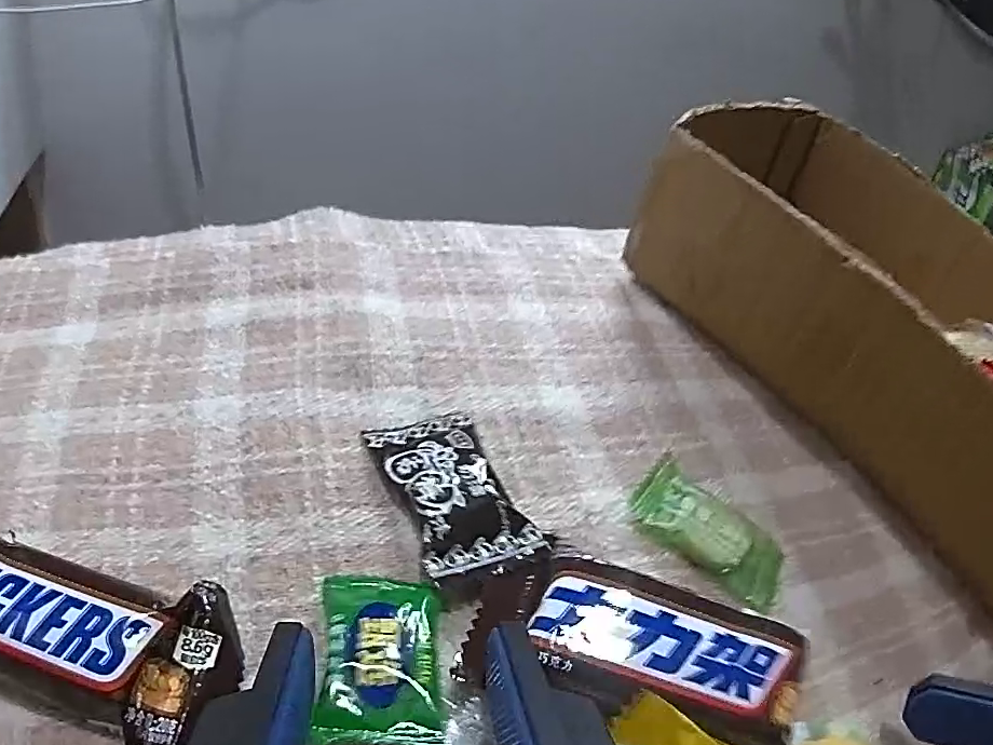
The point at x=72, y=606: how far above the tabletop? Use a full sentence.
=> Relative to the tabletop, the height of the point at x=72, y=606 is 1.6 centimeters.
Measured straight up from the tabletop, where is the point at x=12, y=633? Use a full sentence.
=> Measured up from the tabletop, the point at x=12, y=633 is at 1.6 centimeters.
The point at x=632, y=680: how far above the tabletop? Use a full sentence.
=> Measured up from the tabletop, the point at x=632, y=680 is at 1.9 centimeters.
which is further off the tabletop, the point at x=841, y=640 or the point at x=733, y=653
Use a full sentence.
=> The one that's higher is the point at x=733, y=653.
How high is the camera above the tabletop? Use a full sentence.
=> The camera is 12.9 centimeters above the tabletop.
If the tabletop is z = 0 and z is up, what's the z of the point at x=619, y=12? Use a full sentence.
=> The point at x=619, y=12 is 2.0 centimeters above the tabletop.
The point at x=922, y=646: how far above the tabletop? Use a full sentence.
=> Measured up from the tabletop, the point at x=922, y=646 is at 0.0 centimeters.
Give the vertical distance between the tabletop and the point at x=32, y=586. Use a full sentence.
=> Relative to the tabletop, the height of the point at x=32, y=586 is 1.7 centimeters.
